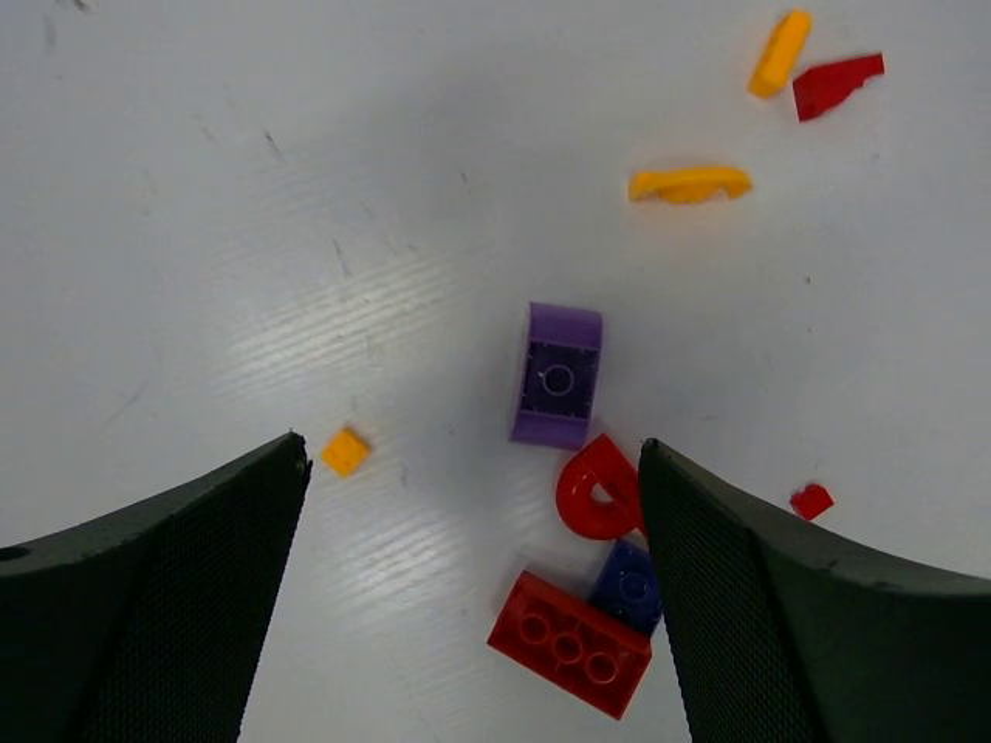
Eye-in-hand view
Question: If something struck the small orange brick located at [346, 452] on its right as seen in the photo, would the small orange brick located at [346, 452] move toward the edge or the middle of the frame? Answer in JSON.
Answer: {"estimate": "the edge"}

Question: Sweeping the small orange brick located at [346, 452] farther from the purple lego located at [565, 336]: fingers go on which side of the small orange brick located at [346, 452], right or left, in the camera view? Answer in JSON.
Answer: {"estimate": "right"}

